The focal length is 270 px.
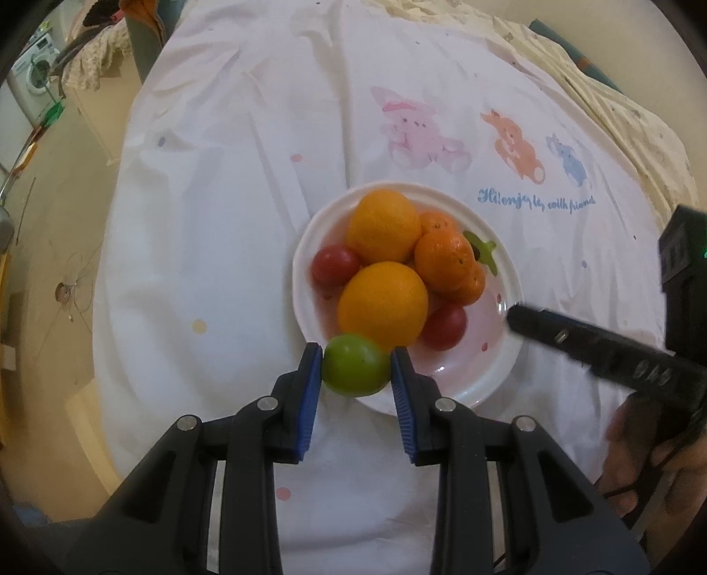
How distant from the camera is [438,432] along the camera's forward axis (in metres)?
0.069

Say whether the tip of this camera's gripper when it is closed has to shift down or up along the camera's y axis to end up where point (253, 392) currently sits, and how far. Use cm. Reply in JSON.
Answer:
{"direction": "down", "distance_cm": 3.5}

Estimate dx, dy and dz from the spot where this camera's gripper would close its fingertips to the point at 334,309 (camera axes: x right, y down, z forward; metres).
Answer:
(-0.014, -0.017, 0.061)

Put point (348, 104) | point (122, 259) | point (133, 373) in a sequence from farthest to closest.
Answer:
point (348, 104) > point (122, 259) > point (133, 373)

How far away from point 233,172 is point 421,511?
309 millimetres

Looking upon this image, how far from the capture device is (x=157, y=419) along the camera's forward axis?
0.127m

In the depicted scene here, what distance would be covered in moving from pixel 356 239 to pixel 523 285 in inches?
7.00

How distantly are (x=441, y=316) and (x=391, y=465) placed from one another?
11.7cm

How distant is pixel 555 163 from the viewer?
330 millimetres

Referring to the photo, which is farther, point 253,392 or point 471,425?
point 253,392

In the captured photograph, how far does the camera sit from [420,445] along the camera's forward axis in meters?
0.065

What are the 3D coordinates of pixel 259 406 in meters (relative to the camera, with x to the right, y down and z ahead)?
(-0.031, 0.039, 0.077)

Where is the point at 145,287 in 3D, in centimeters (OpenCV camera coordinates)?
(-14.7, 0.2, 15.0)

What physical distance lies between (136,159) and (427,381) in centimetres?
29.7

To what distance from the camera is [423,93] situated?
314 millimetres

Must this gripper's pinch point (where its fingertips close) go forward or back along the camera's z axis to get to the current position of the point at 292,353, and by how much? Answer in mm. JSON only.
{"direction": "forward", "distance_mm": 45}

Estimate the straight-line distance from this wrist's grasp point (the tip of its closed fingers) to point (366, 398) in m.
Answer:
0.046

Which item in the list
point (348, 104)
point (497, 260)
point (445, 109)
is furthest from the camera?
point (445, 109)

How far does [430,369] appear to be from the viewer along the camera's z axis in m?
0.198

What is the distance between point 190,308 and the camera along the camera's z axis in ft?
0.513

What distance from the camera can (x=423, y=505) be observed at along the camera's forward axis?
0.489 feet

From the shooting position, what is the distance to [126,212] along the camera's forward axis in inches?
6.55

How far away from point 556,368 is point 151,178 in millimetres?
418

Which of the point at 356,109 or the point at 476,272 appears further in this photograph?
the point at 356,109

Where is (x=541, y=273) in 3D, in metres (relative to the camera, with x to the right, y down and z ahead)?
(0.202, -0.011, 0.244)

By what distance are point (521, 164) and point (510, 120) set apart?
4.48 inches

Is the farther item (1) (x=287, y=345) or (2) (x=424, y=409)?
(1) (x=287, y=345)
